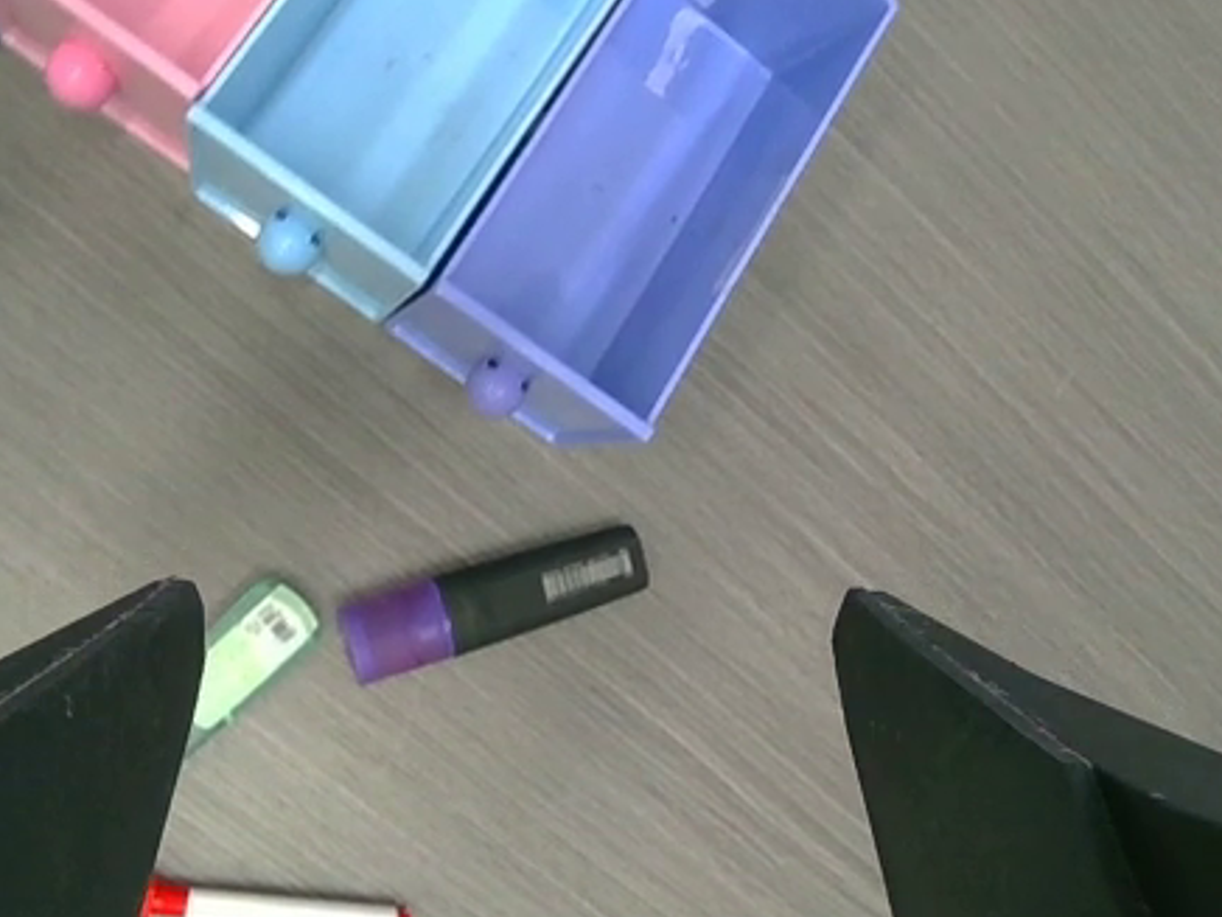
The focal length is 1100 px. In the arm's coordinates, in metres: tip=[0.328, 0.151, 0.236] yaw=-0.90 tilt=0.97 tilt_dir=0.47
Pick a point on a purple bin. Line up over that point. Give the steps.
Purple bin: at (570, 309)
Spot straight below the gripper: (339, 567)
Error right in the image: about 0.079 m
Error up in the image: about 0.089 m
Image right, in the arm's axes = (cos(yaw), sin(yaw)) = (cos(-0.90), sin(-0.90)) = (0.622, -0.783)
Image up, in the arm's axes = (-sin(yaw), cos(yaw)) = (0.783, 0.622)
Move = error right * image right + error up * image up = 0.079 * (0.622, -0.783) + 0.089 * (0.783, 0.622) = (0.119, -0.006) m
Goal = tip + move = (0.328, 0.151) + (0.119, -0.006) = (0.447, 0.145) m
Length of the move = sqrt(0.119^2 + (-0.006)^2) = 0.119 m
Lined up before the move (within 0.02 m)? 0.119 >= 0.02, so no
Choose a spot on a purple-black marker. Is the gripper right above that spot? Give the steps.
Purple-black marker: at (438, 618)
Spot straight below the gripper: (339, 567)
Error right in the image: about 0.031 m
Error up in the image: about -0.016 m
Image right, in the arm's axes = (cos(yaw), sin(yaw)) = (cos(-0.90), sin(-0.90)) = (0.622, -0.783)
Image up, in the arm's axes = (-sin(yaw), cos(yaw)) = (0.783, 0.622)
Move = error right * image right + error up * image up = 0.031 * (0.622, -0.783) + (-0.016) * (0.783, 0.622) = (0.007, -0.034) m
Goal = tip + move = (0.328, 0.151) + (0.007, -0.034) = (0.335, 0.117) m
Length of the move = sqrt(0.007^2 + (-0.034)^2) = 0.035 m
Lined up (within 0.02 m)? 0.035 >= 0.02, so no
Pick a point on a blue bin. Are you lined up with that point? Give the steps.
Blue bin: at (351, 136)
Spot straight below the gripper: (339, 567)
Error right in the image: about 0.001 m
Error up in the image: about 0.142 m
Image right, in the arm's axes = (cos(yaw), sin(yaw)) = (cos(-0.90), sin(-0.90)) = (0.622, -0.783)
Image up, in the arm's axes = (-sin(yaw), cos(yaw)) = (0.783, 0.622)
Move = error right * image right + error up * image up = 0.001 * (0.622, -0.783) + 0.142 * (0.783, 0.622) = (0.112, 0.088) m
Goal = tip + move = (0.328, 0.151) + (0.112, 0.088) = (0.440, 0.239) m
Length of the move = sqrt(0.112^2 + 0.088^2) = 0.142 m
Lined up (within 0.02 m)? 0.142 >= 0.02, so no
